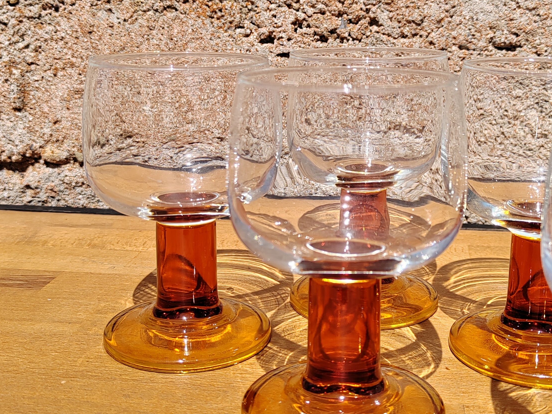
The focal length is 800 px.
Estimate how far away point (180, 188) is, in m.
0.282
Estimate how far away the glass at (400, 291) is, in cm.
35.8
